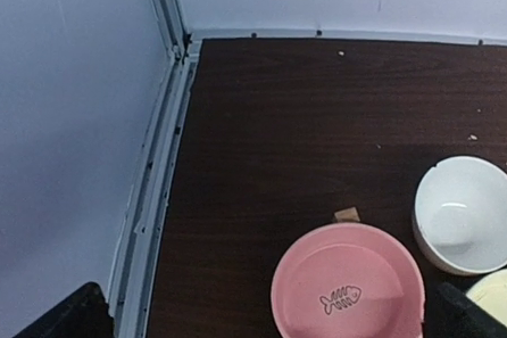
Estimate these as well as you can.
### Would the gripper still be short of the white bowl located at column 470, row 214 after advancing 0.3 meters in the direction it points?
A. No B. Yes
A

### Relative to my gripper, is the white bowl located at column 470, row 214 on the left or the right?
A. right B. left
A

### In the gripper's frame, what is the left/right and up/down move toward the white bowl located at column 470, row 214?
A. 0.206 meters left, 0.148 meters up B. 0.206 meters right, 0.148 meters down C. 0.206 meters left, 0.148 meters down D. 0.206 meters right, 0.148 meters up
B

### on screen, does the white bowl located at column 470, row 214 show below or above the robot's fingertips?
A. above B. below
A

